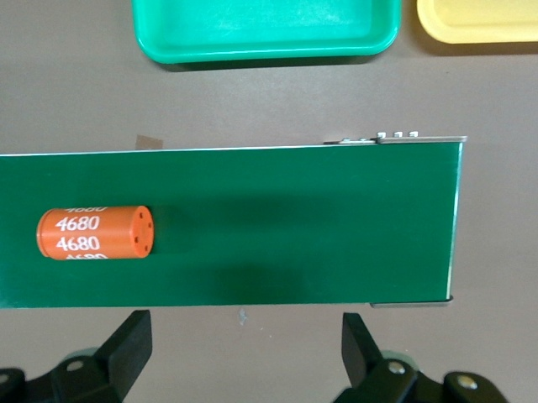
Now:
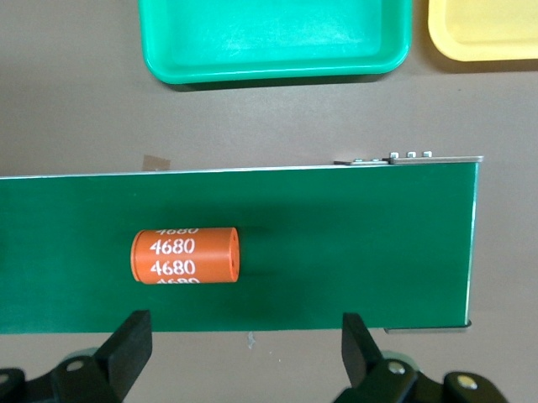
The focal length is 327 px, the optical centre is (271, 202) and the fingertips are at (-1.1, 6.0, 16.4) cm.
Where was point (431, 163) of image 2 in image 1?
[417, 142]
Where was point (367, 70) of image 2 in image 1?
[357, 51]
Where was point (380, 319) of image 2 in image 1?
[365, 294]
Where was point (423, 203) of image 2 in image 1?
[408, 182]
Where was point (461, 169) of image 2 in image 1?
[446, 149]
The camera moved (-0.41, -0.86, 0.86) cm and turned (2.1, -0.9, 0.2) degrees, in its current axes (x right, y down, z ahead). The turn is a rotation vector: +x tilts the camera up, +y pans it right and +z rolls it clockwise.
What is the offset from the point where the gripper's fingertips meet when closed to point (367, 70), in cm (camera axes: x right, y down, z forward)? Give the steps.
Match in image 1: (357, 51)
Lens distortion: small
Without the rotation = (357, 51) rotated by (-2.1, 0.9, -0.2) degrees = (361, 64)
Shift in x = 361 - 367 = -6 px, too small to triangulate
Depth ≈ 30.3 cm
Right of the camera ≈ 9.0 cm
Down from the camera ≈ -12.5 cm
From the fingertips = (right, down, depth) - fingertips = (9.0, -12.5, 30.3) - (-1.1, 6.0, 16.4) = (10.1, -18.5, 13.9) cm
If I closed now, would that point be between the fingertips? no
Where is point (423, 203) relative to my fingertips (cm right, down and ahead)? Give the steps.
Match in image 1: (408, 182)
Lens distortion: small
Without the rotation = (408, 182) rotated by (-2.1, 0.9, -0.2) degrees = (414, 193)
Shift in y = 193 - 203 = -10 px
Pixels from centre = 193 - 202 = -9 px
Depth = (focal length × move down - pixels from centre × move ahead) / shift = (327 × (-0.86) - (-9) × 0.86) / (-10) = (-281.22 - (-7.74)) / (-10) = -273.48 / (-10) = 27.3 cm
Right of the camera = (x - centre x) × depth / focal length = (423 - 271) × 27.3 / 327 = 12.7 cm
Down from the camera = (y - centre y) × depth / focal length = (203 - 202) × 27.3 / 327 = 0.1 cm
From the fingertips = (right, down, depth) - fingertips = (12.7, 0.1, 27.3) - (-1.1, 6.0, 16.4) = (13.8, -5.9, 10.9) cm
If I closed now, would that point be between the fingertips? no
